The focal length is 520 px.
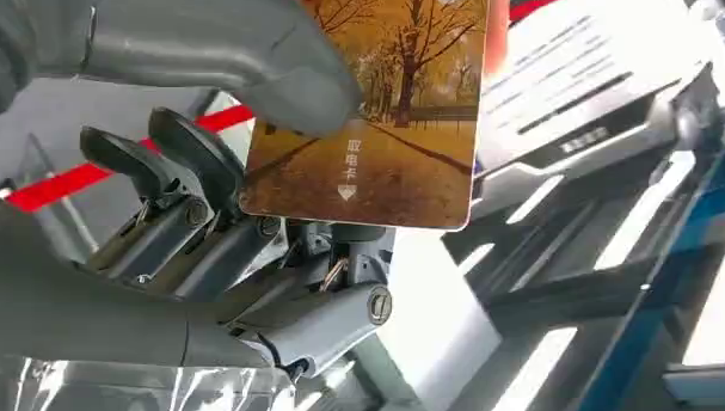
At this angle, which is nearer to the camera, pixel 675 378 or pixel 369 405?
pixel 675 378

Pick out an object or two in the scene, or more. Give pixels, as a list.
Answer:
- card (380, 103)

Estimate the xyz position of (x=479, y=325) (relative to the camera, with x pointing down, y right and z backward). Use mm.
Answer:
(893, 869, -3899)

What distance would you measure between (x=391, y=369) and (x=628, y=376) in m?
1.43

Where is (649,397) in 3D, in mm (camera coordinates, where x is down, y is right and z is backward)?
(930, 1389, -2554)

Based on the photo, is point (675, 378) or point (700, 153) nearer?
point (675, 378)

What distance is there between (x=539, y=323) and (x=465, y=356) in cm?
63.5

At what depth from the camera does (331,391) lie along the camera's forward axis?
4.04m

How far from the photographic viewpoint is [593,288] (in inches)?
152.49

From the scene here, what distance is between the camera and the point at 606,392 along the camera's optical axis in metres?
2.60

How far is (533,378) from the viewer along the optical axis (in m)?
3.14

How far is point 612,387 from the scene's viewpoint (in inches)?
103.24

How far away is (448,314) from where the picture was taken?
3748mm

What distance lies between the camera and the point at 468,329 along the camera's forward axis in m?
3.82

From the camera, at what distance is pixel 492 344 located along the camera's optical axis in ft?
12.86

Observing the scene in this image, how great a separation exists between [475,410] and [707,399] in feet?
4.83

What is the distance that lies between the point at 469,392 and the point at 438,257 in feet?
3.17
